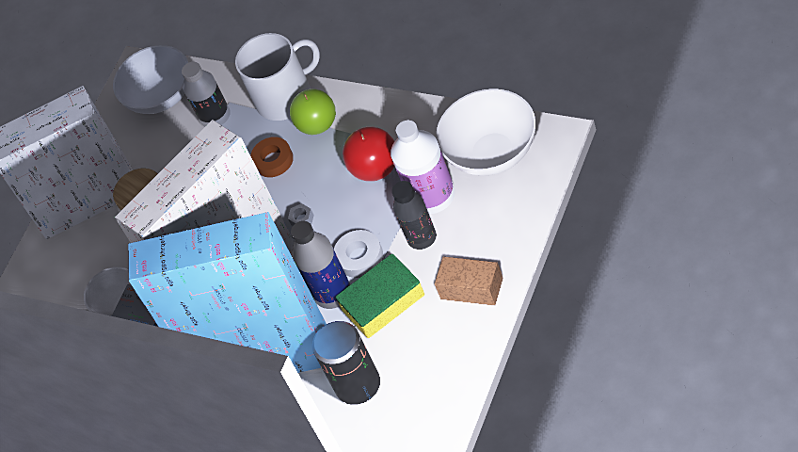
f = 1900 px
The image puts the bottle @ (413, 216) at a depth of 2.7 m.
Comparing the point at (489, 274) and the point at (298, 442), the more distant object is the point at (489, 274).
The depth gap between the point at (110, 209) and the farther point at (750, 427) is 0.5 m.
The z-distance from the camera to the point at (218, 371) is 2.0 m.
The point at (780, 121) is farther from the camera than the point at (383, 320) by 1.1 m.
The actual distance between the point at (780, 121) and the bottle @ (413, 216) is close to 1.3 m.
